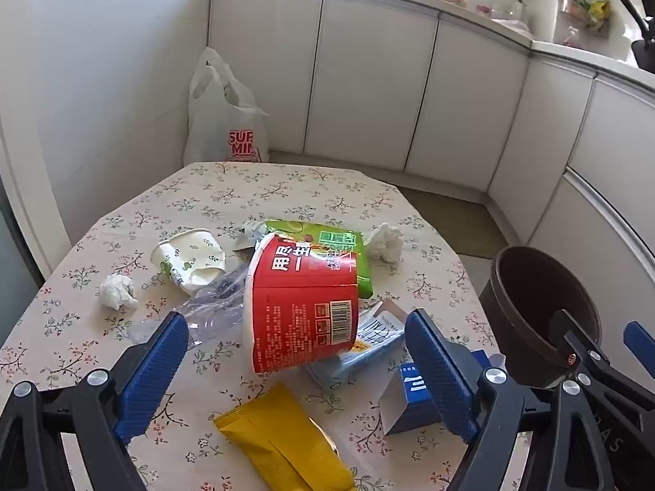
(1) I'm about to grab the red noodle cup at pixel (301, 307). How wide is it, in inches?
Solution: My estimate is 3 in.
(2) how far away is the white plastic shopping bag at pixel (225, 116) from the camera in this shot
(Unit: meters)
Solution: I'd say 0.87 m.
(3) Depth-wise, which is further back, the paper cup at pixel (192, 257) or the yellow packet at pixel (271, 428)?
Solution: Farther: the paper cup
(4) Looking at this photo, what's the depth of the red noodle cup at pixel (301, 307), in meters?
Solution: It's about 0.22 m away.
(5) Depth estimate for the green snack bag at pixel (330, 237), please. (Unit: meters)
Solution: It's 0.39 m away.
